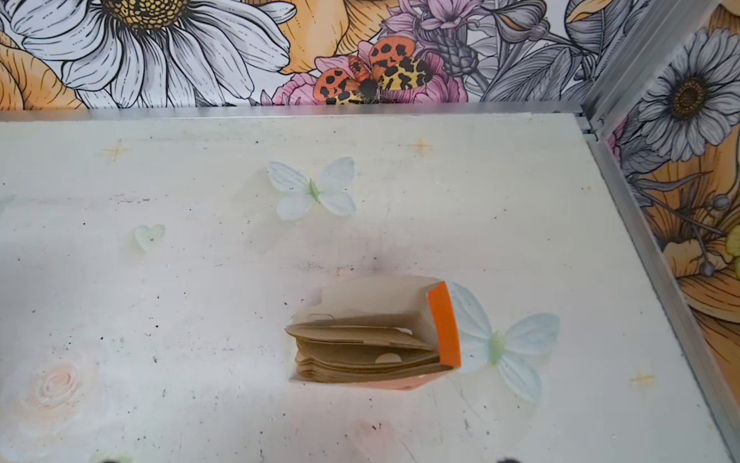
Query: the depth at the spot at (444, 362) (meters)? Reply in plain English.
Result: The estimated depth of the spot at (444, 362) from the camera is 0.242 metres.
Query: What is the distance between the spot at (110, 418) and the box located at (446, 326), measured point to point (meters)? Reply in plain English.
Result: The segment joining the spot at (110, 418) and the box located at (446, 326) has a length of 0.287 metres.
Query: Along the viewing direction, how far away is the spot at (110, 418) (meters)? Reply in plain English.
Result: From the lens, the spot at (110, 418) is about 0.279 metres away.
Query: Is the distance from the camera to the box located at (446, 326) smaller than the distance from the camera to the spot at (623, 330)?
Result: yes
